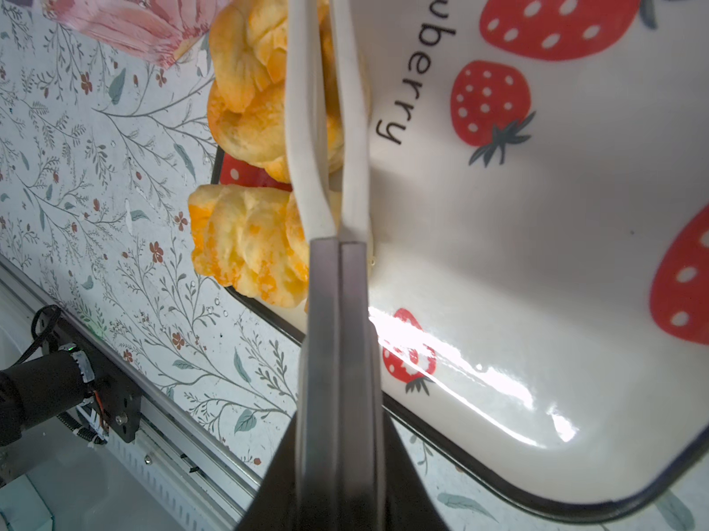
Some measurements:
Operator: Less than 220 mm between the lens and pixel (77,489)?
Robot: No
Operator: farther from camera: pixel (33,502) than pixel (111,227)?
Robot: Yes
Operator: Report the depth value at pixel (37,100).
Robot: 302 mm
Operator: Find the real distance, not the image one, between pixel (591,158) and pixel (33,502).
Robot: 863 mm
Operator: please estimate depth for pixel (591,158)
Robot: 125 mm
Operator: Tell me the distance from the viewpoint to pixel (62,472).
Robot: 444 mm
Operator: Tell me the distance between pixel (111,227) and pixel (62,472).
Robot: 427 mm
